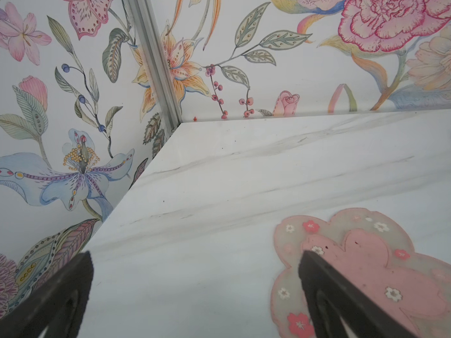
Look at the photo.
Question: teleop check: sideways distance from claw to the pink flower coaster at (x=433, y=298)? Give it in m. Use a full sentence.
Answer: Seen from the wrist camera, the pink flower coaster at (x=433, y=298) is offset from the fingertips by 0.178 meters to the right.

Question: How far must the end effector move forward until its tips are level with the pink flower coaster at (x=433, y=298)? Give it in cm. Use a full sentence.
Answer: Along the tool axis, the pink flower coaster at (x=433, y=298) sits beyond the tool tip by 3.4 centimeters.

